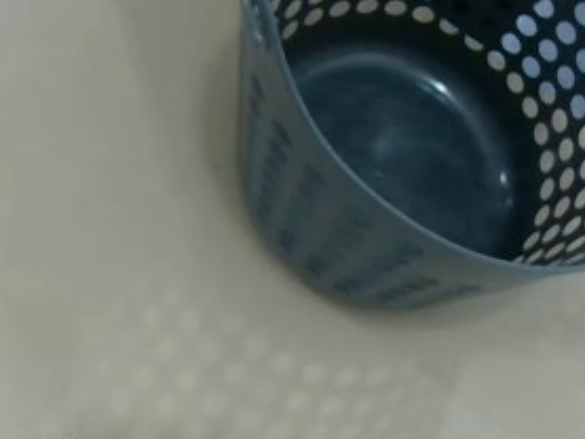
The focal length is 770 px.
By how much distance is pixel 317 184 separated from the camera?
31.1 centimetres

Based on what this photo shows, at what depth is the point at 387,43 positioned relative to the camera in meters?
0.51

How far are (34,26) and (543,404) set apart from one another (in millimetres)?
420

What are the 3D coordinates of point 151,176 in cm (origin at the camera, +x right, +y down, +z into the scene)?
(-8.7, -2.7, 46.8)

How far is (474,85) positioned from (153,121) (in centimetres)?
21.7

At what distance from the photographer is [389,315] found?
470 mm

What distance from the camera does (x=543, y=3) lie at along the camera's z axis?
42.6 cm

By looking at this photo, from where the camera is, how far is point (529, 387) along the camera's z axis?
47.3 cm

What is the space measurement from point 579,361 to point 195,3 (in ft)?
1.18

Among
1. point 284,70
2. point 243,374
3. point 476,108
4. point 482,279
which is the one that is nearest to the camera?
point 284,70

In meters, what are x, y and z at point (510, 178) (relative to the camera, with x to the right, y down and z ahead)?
(0.146, -0.028, 0.502)

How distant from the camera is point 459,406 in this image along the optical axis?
45.9 cm

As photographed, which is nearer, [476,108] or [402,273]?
[402,273]

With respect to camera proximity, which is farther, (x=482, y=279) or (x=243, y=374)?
(x=243, y=374)

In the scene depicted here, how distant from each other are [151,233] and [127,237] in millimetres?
14

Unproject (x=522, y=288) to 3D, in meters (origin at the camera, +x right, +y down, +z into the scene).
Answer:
(0.153, 0.045, 0.493)

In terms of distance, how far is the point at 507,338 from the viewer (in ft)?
1.57

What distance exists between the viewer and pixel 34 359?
1.375 ft

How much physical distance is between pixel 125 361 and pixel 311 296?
118 millimetres

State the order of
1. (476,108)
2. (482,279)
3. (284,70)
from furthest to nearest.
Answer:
1. (476,108)
2. (482,279)
3. (284,70)

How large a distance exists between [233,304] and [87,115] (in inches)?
6.00

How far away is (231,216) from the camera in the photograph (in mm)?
470

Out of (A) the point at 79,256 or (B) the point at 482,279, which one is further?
(A) the point at 79,256
